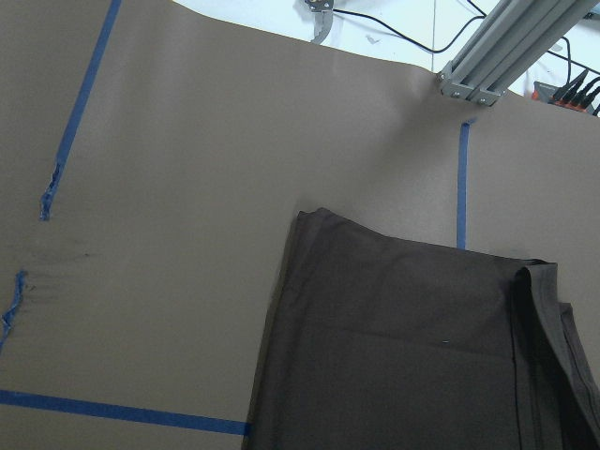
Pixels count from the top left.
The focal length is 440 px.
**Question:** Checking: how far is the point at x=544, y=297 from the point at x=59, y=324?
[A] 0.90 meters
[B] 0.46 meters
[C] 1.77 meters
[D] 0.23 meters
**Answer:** B

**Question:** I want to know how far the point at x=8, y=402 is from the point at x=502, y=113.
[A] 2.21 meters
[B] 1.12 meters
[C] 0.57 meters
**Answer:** C

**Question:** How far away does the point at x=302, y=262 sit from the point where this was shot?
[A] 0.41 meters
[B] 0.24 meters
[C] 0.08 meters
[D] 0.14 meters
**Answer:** A

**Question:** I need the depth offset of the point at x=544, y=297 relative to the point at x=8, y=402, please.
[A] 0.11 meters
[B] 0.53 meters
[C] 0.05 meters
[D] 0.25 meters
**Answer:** A

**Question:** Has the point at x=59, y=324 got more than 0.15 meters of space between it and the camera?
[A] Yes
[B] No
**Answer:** A

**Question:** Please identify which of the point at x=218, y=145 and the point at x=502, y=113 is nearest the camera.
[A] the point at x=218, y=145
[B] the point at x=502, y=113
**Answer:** A

